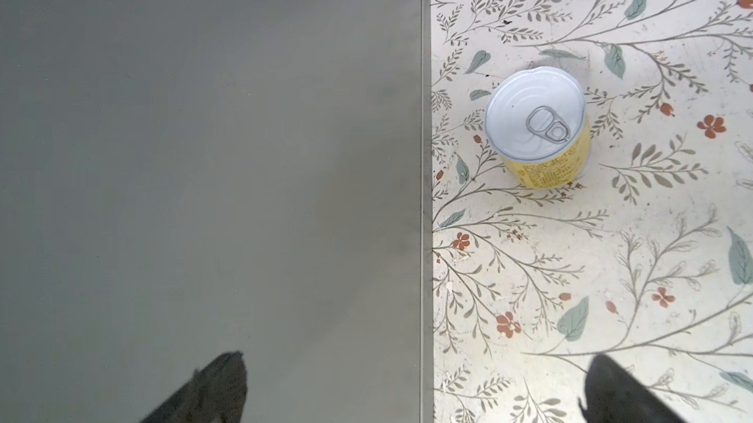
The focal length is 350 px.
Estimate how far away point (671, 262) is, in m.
0.244
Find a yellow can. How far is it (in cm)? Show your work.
Pixel: (534, 115)
Opposite edges: (487, 136), (587, 121)
Span in pixels = √((587 − 487)² + (136 − 121)²) = 101 px
Actual span ≈ 7.1 cm
Distance = focal length × actual span / span in pixels = 350 × 7.1 / 101 = 24.6 cm
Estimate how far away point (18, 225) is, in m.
0.095
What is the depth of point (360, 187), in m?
0.255
